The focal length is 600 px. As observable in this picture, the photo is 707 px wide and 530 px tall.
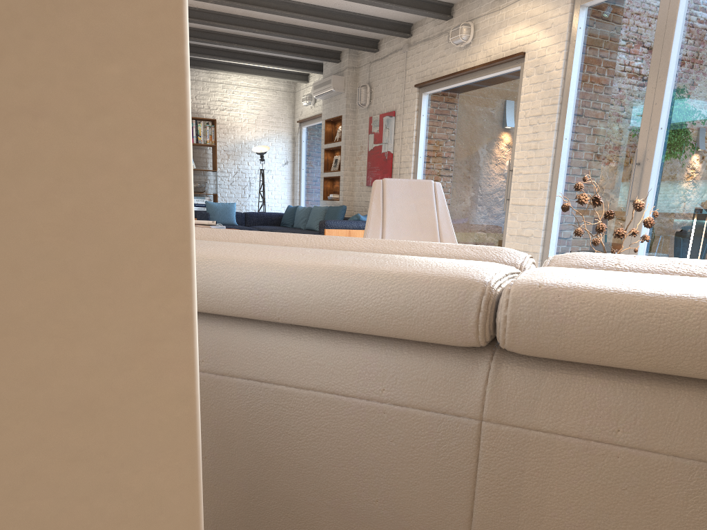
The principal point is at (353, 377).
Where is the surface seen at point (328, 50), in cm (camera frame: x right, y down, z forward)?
(-36, -485, 892)

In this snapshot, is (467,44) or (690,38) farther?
(467,44)

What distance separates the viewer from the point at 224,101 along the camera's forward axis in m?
10.8

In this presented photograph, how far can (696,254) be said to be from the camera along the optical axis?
4.49 meters

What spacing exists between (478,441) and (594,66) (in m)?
5.55

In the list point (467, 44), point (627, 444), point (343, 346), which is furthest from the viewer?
point (467, 44)

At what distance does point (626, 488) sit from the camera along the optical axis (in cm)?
70

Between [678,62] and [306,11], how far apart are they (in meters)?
4.32

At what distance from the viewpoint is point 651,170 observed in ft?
15.4

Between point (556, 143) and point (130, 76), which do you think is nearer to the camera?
point (130, 76)

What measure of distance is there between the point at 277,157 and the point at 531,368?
38.3 ft

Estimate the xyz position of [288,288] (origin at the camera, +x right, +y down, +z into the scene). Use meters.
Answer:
(-0.09, -0.12, 0.82)

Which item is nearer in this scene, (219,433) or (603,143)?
(219,433)

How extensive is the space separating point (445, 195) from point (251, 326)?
6.90 meters

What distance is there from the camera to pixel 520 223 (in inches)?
238

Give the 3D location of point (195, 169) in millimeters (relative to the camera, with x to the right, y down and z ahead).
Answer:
(-2766, -3643, 10551)

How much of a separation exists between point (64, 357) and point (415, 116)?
26.3 ft

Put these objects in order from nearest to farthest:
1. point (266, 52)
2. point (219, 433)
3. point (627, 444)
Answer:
point (627, 444)
point (219, 433)
point (266, 52)

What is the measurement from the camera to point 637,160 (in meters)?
4.81

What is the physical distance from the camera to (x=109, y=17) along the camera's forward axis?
37 cm

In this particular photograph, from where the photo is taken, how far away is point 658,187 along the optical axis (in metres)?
4.73

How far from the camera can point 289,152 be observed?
1158 cm

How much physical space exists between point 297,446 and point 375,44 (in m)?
8.81
